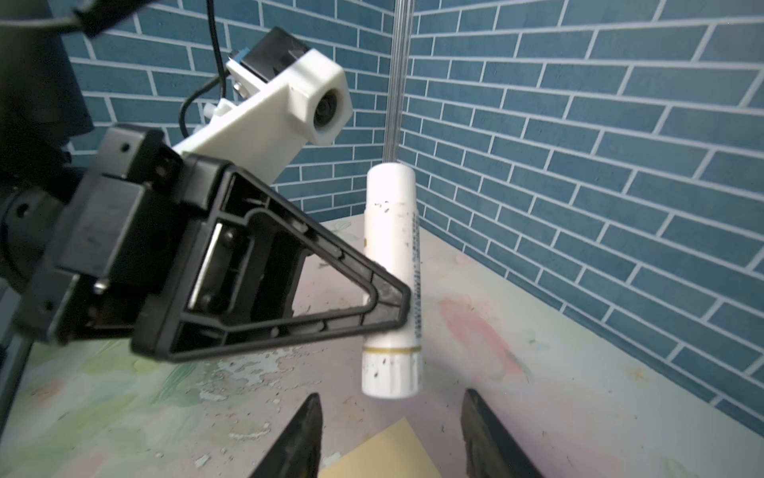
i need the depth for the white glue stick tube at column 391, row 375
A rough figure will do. 10 cm
